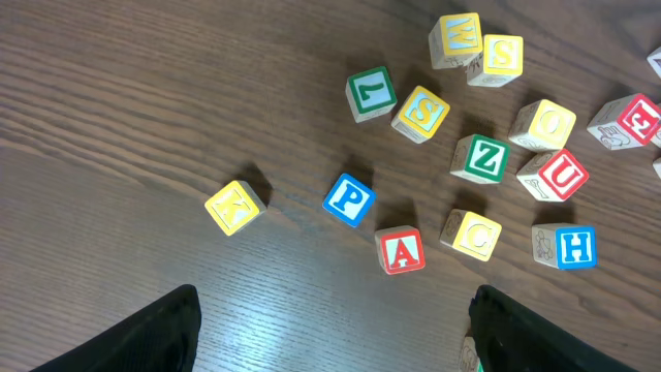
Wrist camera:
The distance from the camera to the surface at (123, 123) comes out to 273 millimetres.
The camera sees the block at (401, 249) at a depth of 246 millimetres.
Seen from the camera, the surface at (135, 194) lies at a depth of 272 millimetres.
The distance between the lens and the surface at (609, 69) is 284 millimetres.
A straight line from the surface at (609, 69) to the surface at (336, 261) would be 284 millimetres long.
